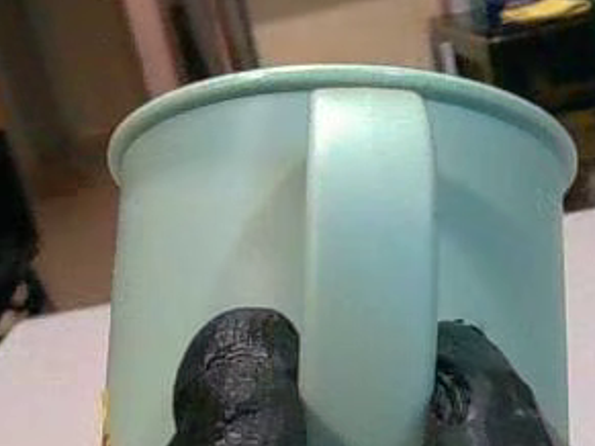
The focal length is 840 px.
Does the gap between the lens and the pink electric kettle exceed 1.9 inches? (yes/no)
not found

Guess how far the narrow handle is from the lens. A rough figure will do.
3 inches

